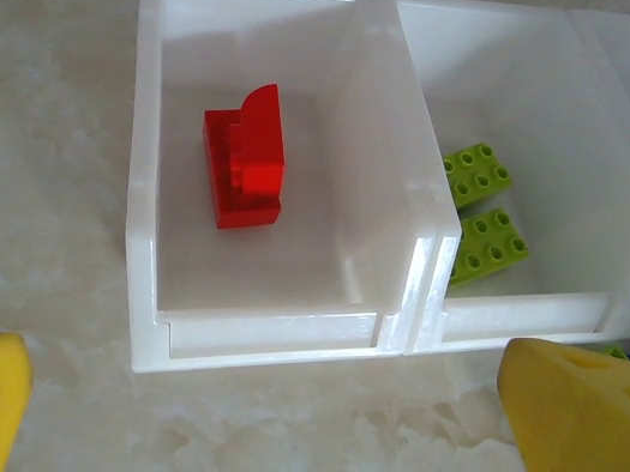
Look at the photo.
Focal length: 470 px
- Moving the lime green lego located at (478, 177) horizontally to reach the red lego located at (243, 137): right or left?
= left
- Would a 10 cm advance of the gripper push its fingertips past the spot where they're even with the lime green lego located at (478, 177)? Yes or no?
= no
- Would the fingertips undershoot the red lego located at (243, 137) if the gripper advanced 32 cm? Yes or no?
= no
